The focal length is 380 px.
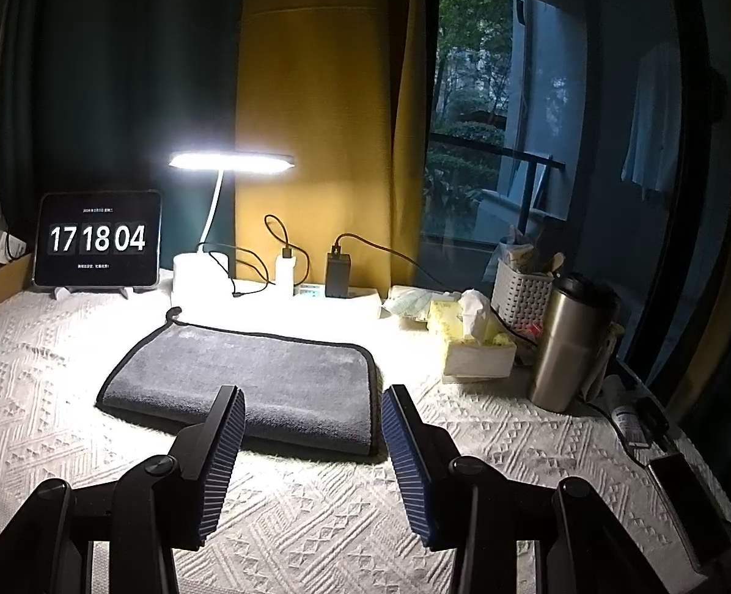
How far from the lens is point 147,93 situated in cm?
51.9

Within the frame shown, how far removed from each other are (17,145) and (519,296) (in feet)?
3.246

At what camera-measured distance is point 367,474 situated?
1.063 ft

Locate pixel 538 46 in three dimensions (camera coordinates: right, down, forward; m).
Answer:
(1.299, -1.739, 2.031)

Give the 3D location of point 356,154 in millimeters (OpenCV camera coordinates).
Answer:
(-11, -220, 558)

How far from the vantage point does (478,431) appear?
394 mm

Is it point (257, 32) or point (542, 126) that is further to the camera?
point (542, 126)

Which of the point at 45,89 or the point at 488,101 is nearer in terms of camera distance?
the point at 45,89

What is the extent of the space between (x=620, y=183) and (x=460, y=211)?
1346mm

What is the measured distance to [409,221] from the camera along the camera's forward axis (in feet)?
2.085

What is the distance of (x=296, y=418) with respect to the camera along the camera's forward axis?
0.346 m

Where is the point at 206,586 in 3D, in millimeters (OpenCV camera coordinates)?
(-102, 205, 189)

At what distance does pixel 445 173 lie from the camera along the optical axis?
9.307 feet

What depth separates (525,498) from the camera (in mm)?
74

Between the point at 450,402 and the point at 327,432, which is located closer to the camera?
the point at 327,432

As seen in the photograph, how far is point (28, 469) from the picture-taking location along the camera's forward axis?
0.214m

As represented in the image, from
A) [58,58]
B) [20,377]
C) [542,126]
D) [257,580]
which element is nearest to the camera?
[257,580]

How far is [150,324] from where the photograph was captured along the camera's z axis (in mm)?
497

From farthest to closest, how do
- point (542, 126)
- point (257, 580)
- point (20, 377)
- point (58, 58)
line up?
1. point (542, 126)
2. point (58, 58)
3. point (20, 377)
4. point (257, 580)

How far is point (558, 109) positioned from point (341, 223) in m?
2.259

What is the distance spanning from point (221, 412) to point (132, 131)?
68.3cm

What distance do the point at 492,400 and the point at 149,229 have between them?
61.5 centimetres

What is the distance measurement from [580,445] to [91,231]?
0.817 meters
